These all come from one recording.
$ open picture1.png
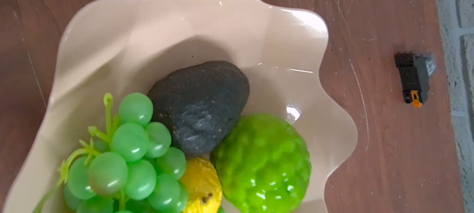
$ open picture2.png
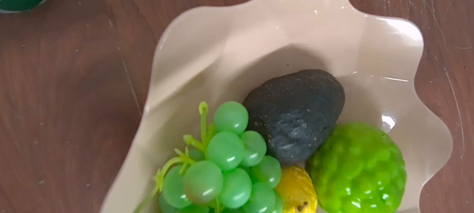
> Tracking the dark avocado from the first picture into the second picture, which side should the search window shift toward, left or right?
right
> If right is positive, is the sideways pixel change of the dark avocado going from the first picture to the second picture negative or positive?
positive
